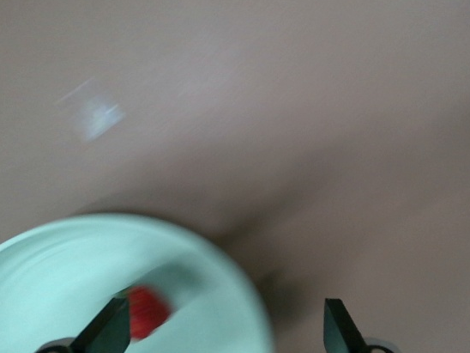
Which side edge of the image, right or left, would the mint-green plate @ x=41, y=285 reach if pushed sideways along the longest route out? Right
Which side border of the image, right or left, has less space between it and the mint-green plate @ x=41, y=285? Left
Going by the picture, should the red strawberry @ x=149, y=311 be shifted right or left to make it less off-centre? Right
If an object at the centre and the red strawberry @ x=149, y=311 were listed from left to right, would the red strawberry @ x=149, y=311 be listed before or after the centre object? Before
